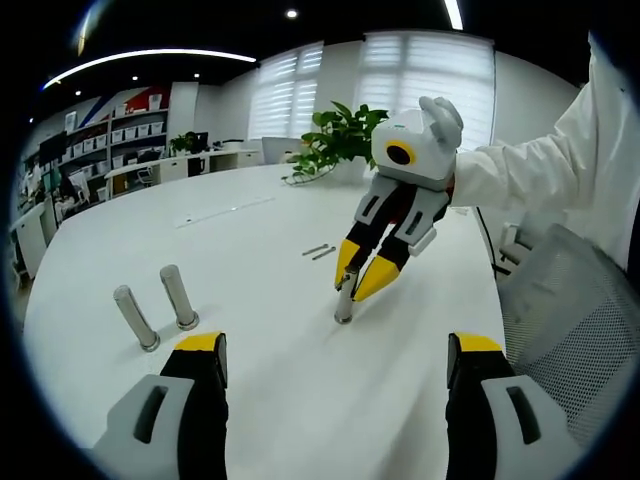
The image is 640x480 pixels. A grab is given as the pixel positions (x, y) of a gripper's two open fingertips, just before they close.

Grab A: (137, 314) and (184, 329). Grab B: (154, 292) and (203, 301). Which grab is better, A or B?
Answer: B

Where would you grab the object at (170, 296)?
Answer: [[159, 304], [196, 289]]

